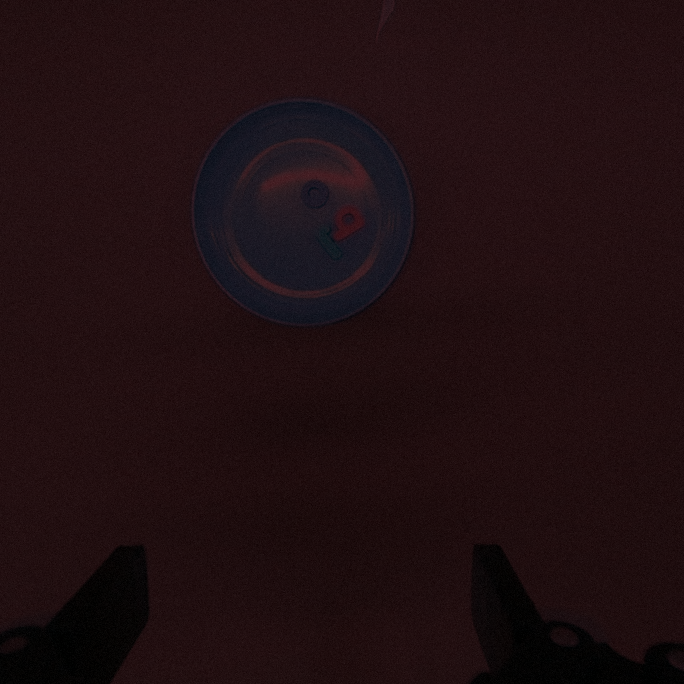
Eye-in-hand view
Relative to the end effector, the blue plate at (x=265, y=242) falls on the left.
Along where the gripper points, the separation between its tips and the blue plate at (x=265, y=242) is 36.6 cm.
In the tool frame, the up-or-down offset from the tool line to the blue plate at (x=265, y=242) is 12.9 cm up.
